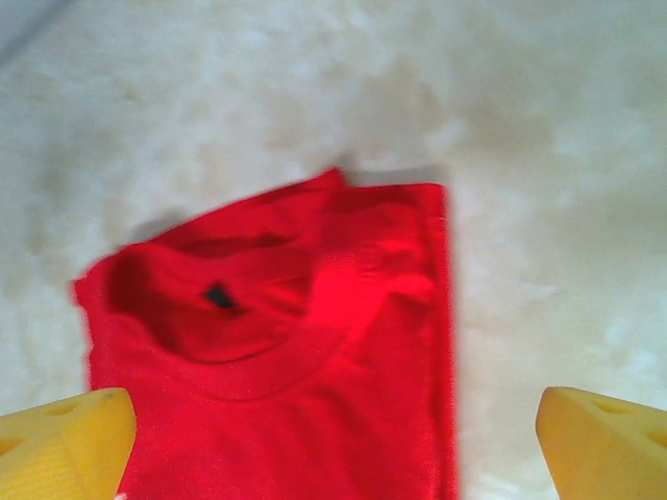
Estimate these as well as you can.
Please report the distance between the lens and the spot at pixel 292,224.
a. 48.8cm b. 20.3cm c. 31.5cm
b. 20.3cm
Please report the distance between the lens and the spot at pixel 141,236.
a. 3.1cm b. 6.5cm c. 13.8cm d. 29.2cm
d. 29.2cm
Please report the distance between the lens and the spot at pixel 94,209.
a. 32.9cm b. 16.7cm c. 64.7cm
a. 32.9cm
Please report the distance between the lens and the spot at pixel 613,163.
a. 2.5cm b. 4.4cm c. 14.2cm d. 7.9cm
c. 14.2cm
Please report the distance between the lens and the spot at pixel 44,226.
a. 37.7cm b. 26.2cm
a. 37.7cm
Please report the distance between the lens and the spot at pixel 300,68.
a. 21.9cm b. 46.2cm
a. 21.9cm
